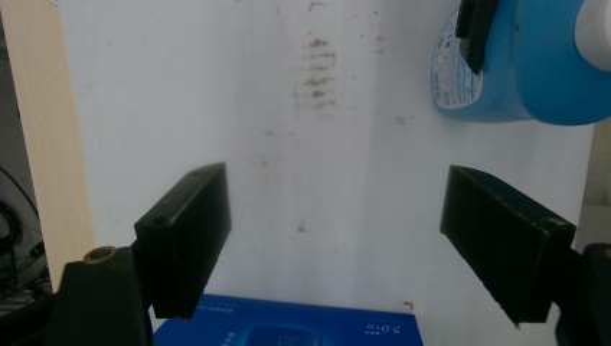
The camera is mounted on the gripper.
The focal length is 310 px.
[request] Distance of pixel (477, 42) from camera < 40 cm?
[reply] yep
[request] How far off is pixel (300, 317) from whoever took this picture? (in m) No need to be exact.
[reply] 0.31 m
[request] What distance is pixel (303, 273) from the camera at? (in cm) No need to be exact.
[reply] 33 cm
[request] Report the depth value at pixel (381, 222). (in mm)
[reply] 307 mm
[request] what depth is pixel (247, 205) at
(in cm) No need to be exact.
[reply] 32 cm
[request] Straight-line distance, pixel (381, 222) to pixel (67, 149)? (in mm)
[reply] 368 mm
